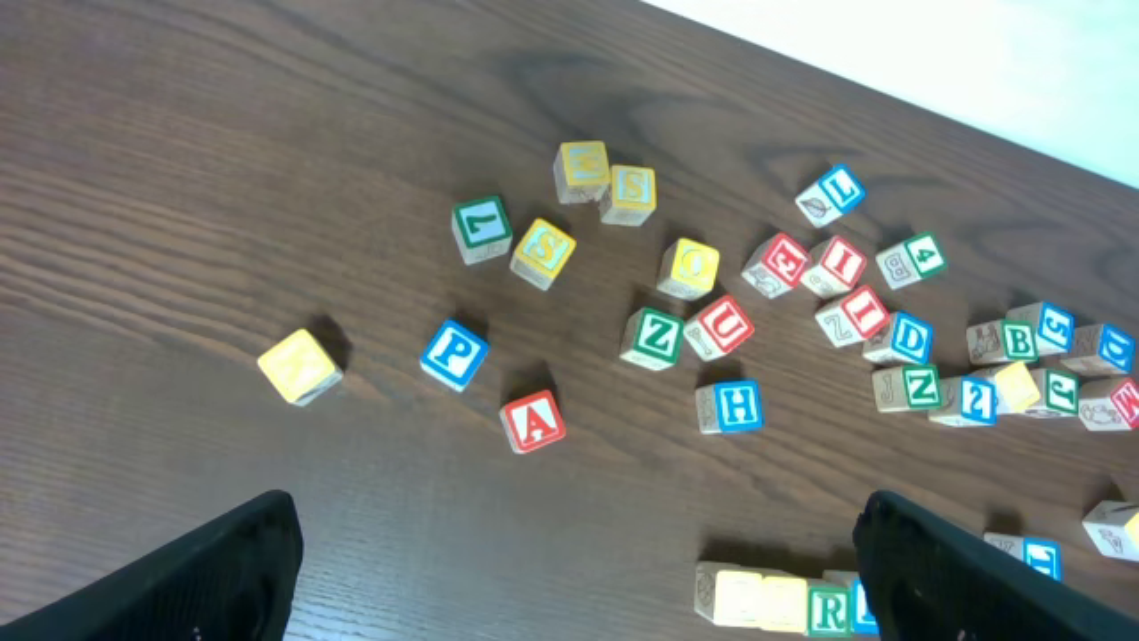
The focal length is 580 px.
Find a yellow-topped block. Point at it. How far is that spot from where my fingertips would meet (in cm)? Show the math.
Where the fingertips would meet: at (567, 526), depth ≈ 9.5 cm
Yellow-topped block: at (298, 365), depth ≈ 31.6 cm
Forward = object depth - fingertip depth = 31.6 - 9.5 = 22.1 cm
Right of the fingertips ≈ -15.0 cm
Down from the fingertips ≈ -0.9 cm
Total distance = √(forward² + right² + down²) = √(22.1² + (-15.0)² + (-0.9)²) = 26.7 cm
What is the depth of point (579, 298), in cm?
39.2
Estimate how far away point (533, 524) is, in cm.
35.3
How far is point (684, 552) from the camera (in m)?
0.369
